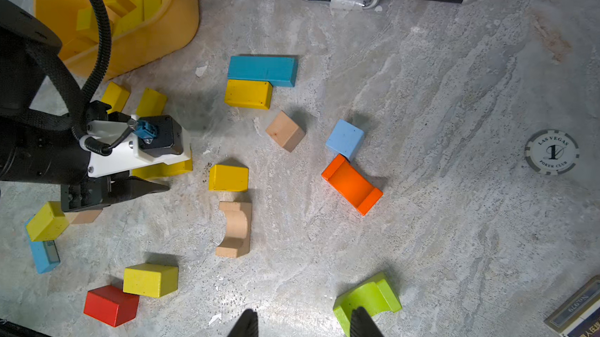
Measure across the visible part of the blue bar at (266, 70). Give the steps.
Physical size ≈ 9.1 cm
Edge pixels: (228, 68), (296, 72)
Size in pixels = sqrt((296 - 228)^2 + (72 - 68)^2) = 68 px
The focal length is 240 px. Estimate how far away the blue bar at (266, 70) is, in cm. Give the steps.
Distance = focal length * physical size / size in pixels = 240 * 9.1 / 68 = 32.1 cm
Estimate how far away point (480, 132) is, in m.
0.247
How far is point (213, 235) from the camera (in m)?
0.309
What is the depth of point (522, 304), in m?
0.227
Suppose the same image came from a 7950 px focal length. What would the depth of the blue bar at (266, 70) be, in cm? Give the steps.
Distance = focal length * physical size / size in pixels = 7950 * 9.1 / 68 = 1063.9 cm
